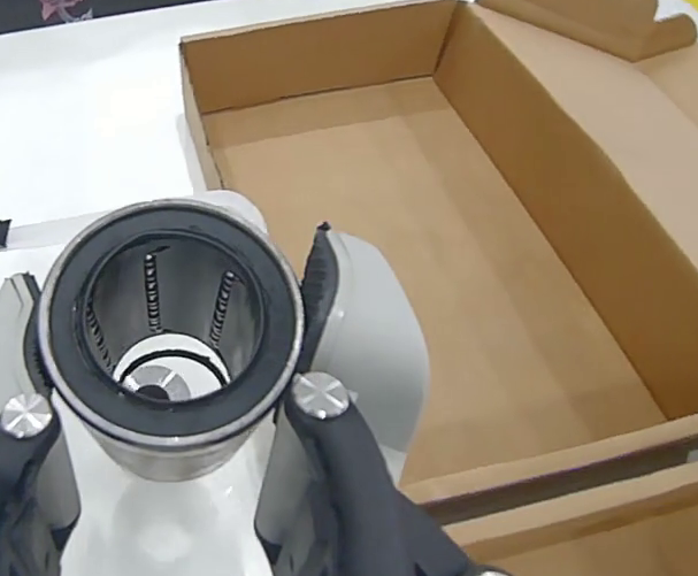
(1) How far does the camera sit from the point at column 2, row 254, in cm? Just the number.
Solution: 22.3
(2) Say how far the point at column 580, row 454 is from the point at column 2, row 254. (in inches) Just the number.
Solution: 10.3
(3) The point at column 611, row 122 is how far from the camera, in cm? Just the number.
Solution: 38.8
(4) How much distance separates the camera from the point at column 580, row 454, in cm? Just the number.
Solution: 24.6
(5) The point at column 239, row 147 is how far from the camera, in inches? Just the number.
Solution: 15.8
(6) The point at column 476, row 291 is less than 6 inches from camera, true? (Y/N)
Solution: N
